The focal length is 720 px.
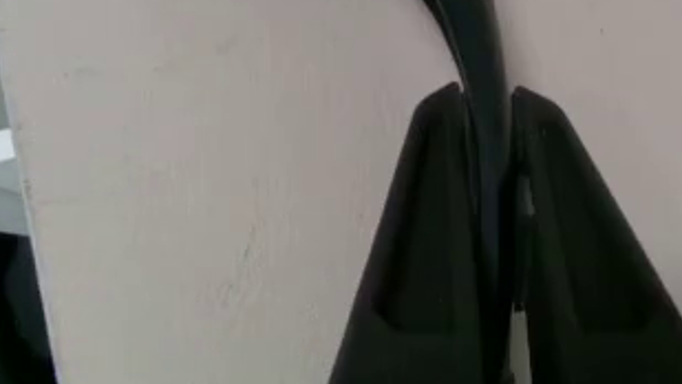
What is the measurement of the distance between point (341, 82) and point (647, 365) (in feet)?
0.21

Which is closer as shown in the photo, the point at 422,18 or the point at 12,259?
the point at 422,18

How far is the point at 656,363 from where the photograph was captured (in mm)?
72

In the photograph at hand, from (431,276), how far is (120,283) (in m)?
0.05

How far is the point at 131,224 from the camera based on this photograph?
11.4cm

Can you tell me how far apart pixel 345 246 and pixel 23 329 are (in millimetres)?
681

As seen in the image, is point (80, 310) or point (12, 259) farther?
point (12, 259)

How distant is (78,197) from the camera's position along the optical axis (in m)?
0.12

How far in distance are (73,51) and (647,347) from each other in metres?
0.10

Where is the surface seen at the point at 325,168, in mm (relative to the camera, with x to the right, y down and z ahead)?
(-2, -4, 112)

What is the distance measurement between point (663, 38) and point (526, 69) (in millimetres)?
24

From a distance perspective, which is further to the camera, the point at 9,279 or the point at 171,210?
the point at 9,279

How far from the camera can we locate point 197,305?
0.11 m

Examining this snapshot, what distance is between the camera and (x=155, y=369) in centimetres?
11.1

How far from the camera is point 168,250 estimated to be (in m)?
0.11

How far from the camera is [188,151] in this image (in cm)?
11.4

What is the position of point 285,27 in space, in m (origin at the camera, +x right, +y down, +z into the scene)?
(-0.009, -0.027, 0.116)

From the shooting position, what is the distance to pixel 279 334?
110 mm

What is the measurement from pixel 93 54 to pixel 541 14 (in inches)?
2.84

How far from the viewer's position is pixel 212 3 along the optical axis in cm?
11.8

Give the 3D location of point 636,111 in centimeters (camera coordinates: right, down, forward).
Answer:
(4.7, -1.3, 11.0)
